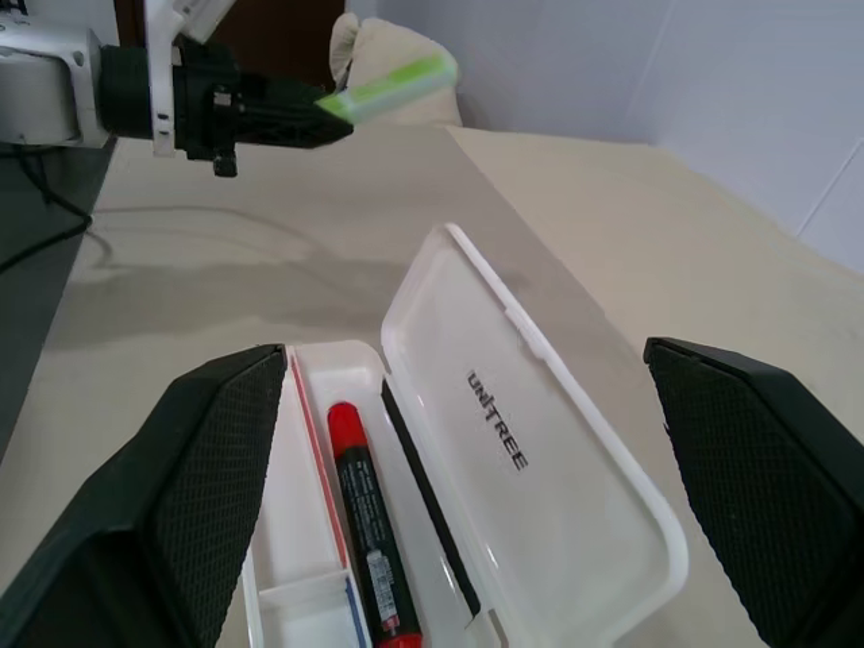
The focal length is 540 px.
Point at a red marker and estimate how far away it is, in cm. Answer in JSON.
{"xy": [392, 614], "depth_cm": 19.9}
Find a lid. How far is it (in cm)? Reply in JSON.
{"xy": [604, 570], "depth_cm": 17.5}
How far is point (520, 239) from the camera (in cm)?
50.3
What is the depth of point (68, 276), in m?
0.339
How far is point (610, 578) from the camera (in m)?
0.171
